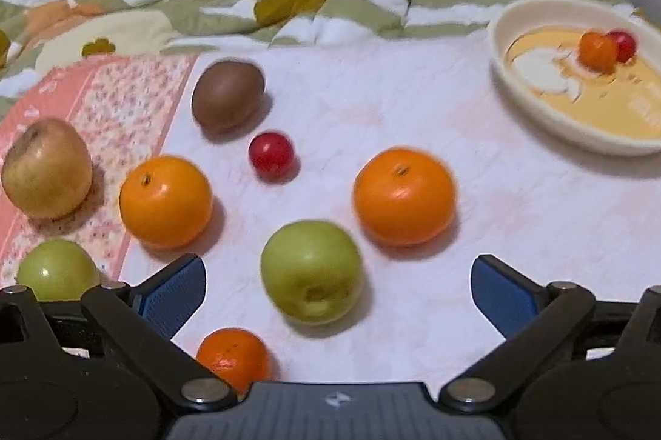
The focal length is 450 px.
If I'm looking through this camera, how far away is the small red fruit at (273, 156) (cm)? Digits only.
28.9
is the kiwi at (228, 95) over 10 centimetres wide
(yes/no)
No.
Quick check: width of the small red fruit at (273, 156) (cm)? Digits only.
2.9
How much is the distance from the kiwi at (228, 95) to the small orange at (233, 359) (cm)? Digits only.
19.0
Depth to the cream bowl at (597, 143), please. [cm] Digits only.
27.1
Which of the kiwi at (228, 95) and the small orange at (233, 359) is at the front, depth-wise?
small orange
